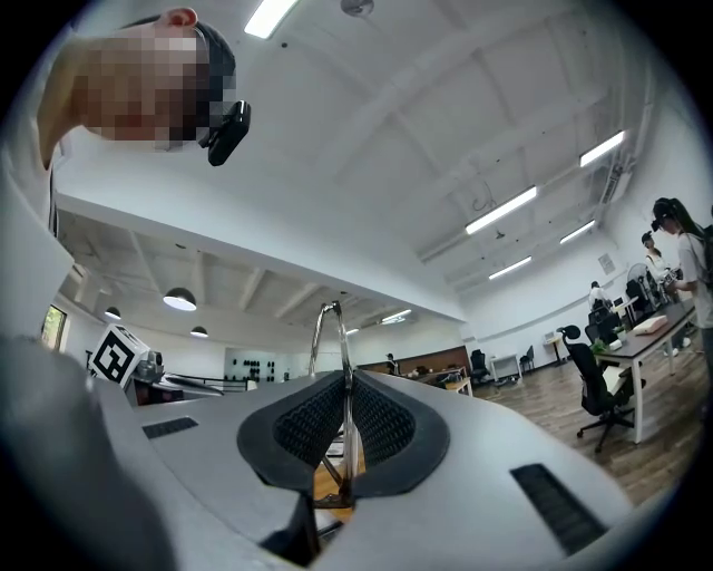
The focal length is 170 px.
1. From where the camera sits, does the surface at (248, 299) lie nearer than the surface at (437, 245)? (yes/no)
no
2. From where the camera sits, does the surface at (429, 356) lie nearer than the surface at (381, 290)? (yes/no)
no
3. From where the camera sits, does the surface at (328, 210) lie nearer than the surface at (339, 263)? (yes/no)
no
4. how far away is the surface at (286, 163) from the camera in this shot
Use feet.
6 ft
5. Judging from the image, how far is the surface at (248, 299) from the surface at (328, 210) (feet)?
14 ft
